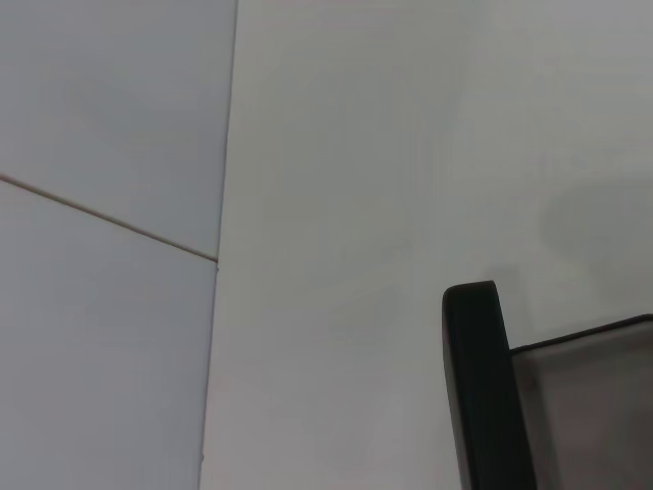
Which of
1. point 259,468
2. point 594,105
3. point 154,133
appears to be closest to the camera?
point 594,105

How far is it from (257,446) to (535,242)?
19.5cm

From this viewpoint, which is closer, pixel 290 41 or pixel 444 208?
pixel 444 208

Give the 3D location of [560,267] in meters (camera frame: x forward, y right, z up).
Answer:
(0.259, 0.100, -0.008)

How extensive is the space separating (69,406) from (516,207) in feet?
0.85

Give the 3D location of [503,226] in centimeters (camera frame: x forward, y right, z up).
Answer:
(28.5, 8.4, 1.0)

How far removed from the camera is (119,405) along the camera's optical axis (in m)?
0.37

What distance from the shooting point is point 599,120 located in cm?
26.7

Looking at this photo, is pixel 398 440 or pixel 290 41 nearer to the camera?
pixel 398 440

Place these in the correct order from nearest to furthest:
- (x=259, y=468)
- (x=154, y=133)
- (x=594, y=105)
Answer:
(x=594, y=105) → (x=259, y=468) → (x=154, y=133)

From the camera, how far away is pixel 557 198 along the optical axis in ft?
0.89

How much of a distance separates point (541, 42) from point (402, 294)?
5.51 inches

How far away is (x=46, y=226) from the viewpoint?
0.37 meters

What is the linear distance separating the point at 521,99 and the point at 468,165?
0.04 m

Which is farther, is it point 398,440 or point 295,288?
point 295,288

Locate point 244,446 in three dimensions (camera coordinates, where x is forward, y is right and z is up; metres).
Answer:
(0.368, -0.044, -0.117)

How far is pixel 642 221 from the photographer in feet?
0.79

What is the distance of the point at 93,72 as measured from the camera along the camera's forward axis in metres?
0.43

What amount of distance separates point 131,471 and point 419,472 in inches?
6.91

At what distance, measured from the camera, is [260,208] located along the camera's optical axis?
0.44 metres

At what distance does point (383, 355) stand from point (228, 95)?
0.958ft

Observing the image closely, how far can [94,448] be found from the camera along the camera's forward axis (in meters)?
0.35

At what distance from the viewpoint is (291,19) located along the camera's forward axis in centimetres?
49.4
